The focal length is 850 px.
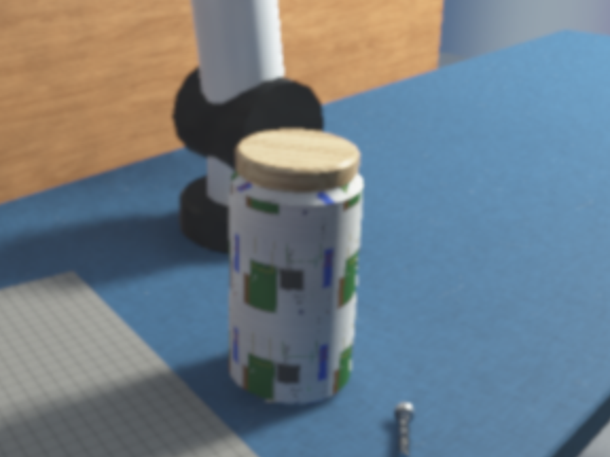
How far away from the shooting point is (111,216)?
2.517 feet

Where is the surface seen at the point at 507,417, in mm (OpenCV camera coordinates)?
(117, 110, 533)

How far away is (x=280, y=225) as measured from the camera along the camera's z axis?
474 mm

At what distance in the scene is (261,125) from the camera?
2.181 ft

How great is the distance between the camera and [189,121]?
0.703 metres

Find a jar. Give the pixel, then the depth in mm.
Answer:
(293,265), 484 mm

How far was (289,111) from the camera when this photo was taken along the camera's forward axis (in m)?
0.680

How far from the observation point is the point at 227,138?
66.8 cm

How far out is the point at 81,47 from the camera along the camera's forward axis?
1.128 m

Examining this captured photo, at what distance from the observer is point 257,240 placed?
48.4 centimetres
